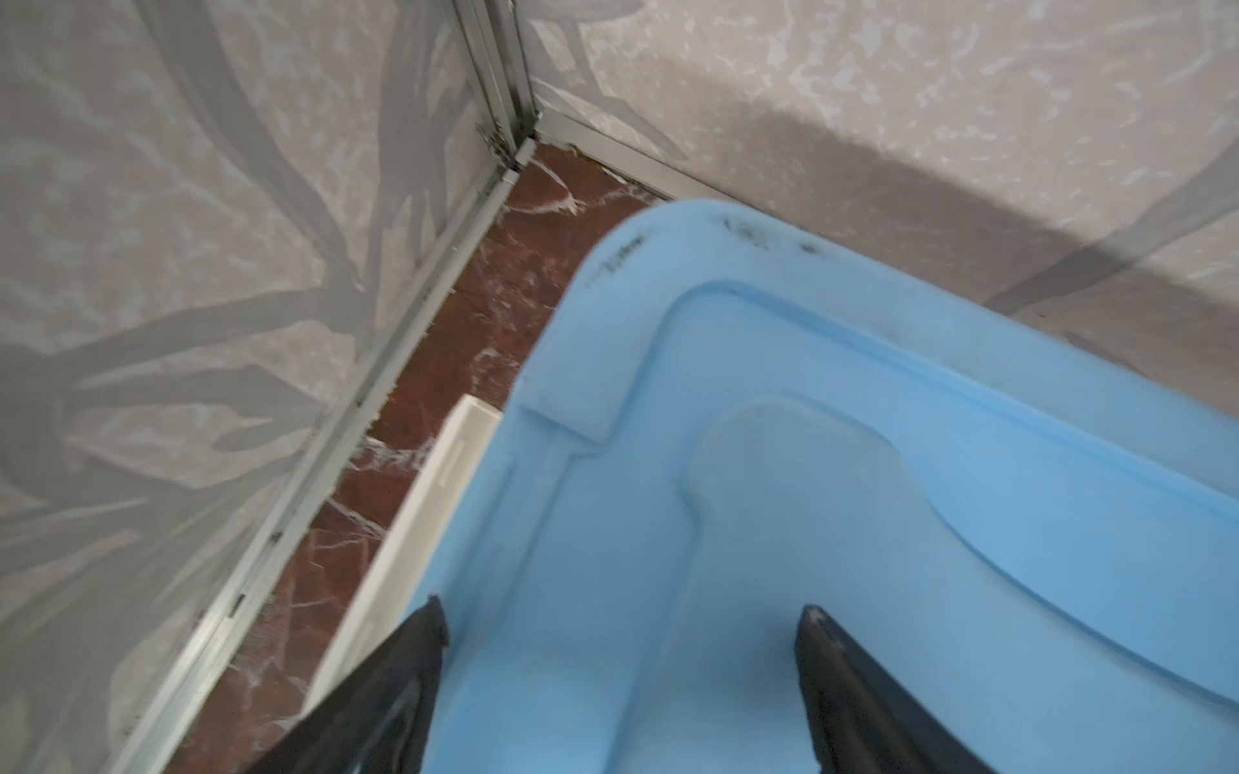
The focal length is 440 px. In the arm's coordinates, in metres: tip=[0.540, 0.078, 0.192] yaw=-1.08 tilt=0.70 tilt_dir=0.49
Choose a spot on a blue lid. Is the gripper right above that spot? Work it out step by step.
Blue lid: at (781, 433)
Going straight down, the gripper lands at: (613, 636)
Error right in the picture: about 0.041 m
Error up in the picture: about 0.042 m
Picture right, in the arm's axes = (cos(yaw), sin(yaw)) = (cos(-1.08), sin(-1.08)) = (0.471, -0.882)
Picture up, in the arm's axes = (-sin(yaw), cos(yaw)) = (0.882, 0.471)
Move = error right * picture right + error up * picture up = 0.041 * (0.471, -0.882) + 0.042 * (0.882, 0.471) = (0.056, -0.016) m
Target = tip + move = (0.540, 0.078) + (0.056, -0.016) = (0.596, 0.062) m
Length of the move = sqrt(0.056^2 + (-0.016)^2) = 0.058 m
Lined up (within 0.02 m)? 0.058 >= 0.02, so no
